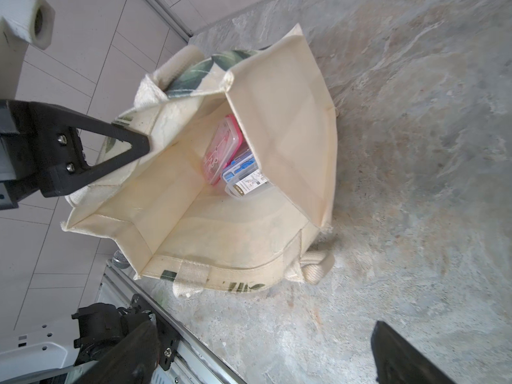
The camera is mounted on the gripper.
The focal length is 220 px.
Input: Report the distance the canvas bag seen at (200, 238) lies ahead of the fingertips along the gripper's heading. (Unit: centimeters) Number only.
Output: 20.8
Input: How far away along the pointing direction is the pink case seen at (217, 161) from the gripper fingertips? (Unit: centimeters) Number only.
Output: 30.4
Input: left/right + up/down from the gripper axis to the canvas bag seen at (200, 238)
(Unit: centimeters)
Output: 9.5 to the left, 10.1 down
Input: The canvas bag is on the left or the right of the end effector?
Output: left
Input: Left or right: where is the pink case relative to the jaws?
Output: left
